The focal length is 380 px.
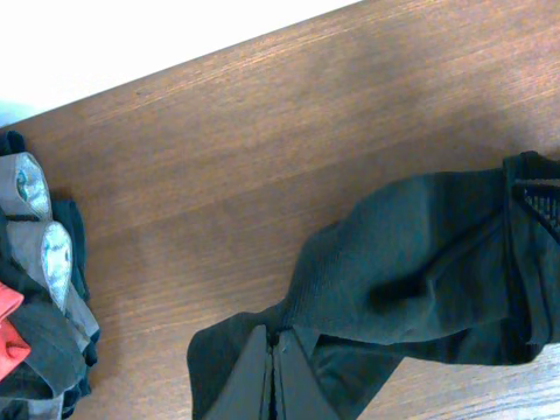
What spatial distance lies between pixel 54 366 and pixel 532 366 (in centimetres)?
38.7

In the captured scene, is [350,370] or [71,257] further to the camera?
[71,257]

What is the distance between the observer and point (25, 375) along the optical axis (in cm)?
28.4

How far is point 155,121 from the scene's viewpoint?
0.381 metres

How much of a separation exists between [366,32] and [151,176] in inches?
10.01

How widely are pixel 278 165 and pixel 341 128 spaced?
0.069m

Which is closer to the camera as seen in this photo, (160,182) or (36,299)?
(36,299)

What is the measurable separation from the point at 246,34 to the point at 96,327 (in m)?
0.316

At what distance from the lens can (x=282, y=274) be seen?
0.350 meters

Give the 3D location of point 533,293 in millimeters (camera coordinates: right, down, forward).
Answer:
(199, 65, 296)

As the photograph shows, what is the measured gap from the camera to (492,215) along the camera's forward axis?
1.027 feet

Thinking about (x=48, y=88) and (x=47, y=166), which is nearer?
(x=48, y=88)

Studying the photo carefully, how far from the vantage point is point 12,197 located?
12.84 inches

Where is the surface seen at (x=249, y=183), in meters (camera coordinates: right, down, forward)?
(-0.030, -0.025, 0.363)

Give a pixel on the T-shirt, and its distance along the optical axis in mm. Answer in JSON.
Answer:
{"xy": [418, 268], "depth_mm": 300}

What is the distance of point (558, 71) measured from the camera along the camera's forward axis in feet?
1.126

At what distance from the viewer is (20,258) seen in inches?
12.58

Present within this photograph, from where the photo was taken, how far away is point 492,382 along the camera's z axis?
12.61 inches
